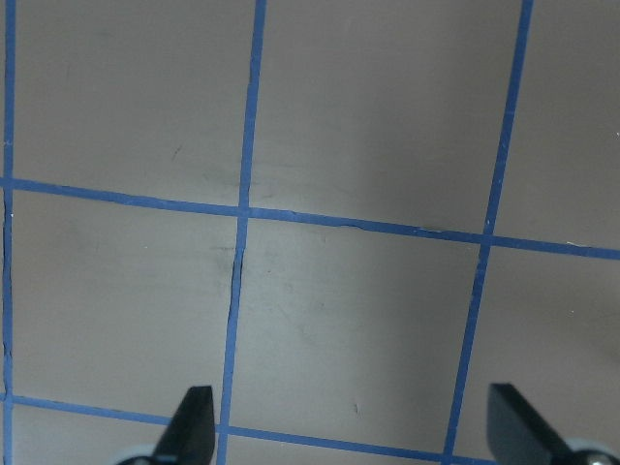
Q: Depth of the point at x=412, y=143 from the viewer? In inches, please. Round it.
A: I'd say 17 in.
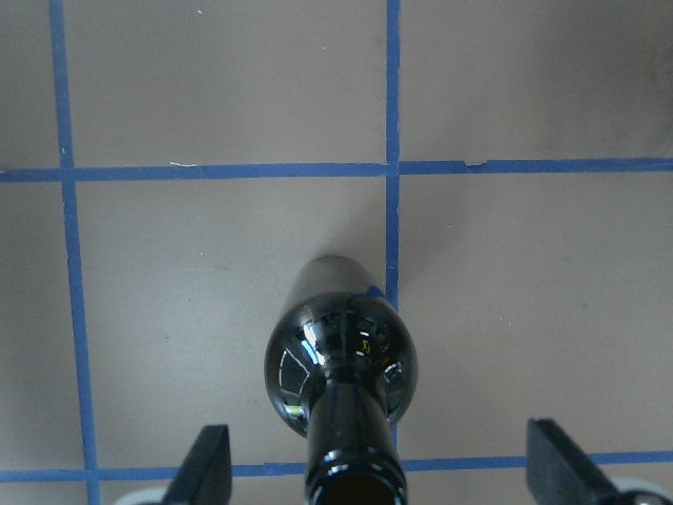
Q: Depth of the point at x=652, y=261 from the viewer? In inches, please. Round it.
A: I'd say 15 in.
